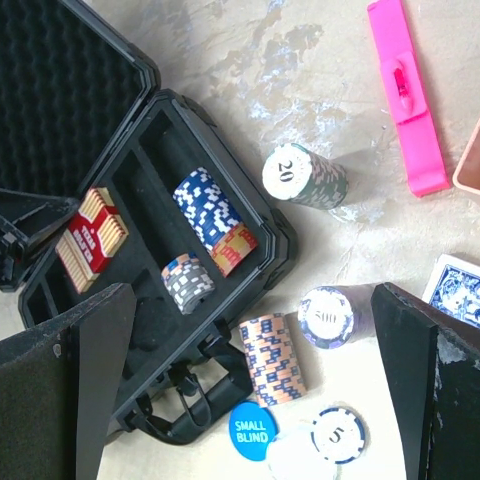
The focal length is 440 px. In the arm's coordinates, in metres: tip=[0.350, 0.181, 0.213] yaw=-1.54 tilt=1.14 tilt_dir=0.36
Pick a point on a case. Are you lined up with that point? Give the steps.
Case: pixel (26, 90)
Spot straight below the gripper: (418, 298)
Gap right in the image ≈ -0.348 m
Gap up in the image ≈ 0.217 m
Image right, in the arm's axes = (cos(yaw), sin(yaw)) = (cos(-1.54), sin(-1.54)) = (0.031, -1.000)
Image up, in the arm's axes = (-sin(yaw), cos(yaw)) = (1.000, 0.031)
Move = gap right × image right + gap up × image up = -0.348 × (0.031, -1.000) + 0.217 × (1.000, 0.031) = (0.206, 0.355) m
New position = tip + move = (0.350, 0.181) + (0.206, 0.355) = (0.556, 0.536) m
Length of the move = √(0.206² + 0.355²) = 0.410 m
Lined up (within 0.02 m)? 0.410 ≥ 0.02, so no
